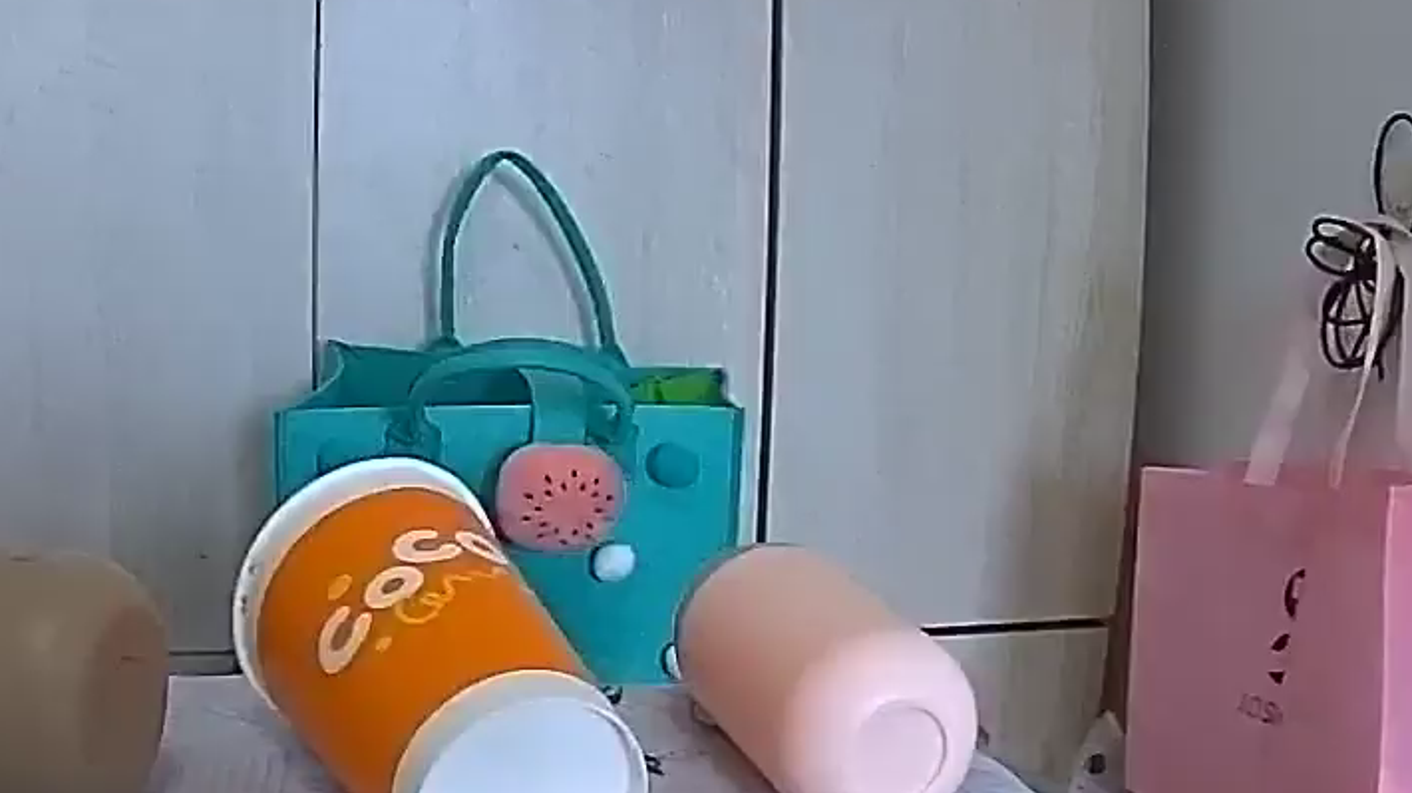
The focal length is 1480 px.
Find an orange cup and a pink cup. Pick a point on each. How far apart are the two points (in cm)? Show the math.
Orange cup: at (392, 633), depth ≈ 36.3 cm
Pink cup: at (844, 704), depth ≈ 37.5 cm
Gap across the image ≈ 11.6 cm
Depth gap = 37.5 − 36.3 = 1.2 cm
Distance = √(gap across the image² + depth gap²) = √(11.6² + 1.2²) = 11.7 cm
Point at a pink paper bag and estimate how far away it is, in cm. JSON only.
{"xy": [1297, 722], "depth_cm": 85.9}
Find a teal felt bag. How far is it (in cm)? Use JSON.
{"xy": [657, 515], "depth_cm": 93.0}
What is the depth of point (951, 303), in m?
1.156
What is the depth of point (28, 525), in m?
1.064
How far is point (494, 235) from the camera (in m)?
1.067
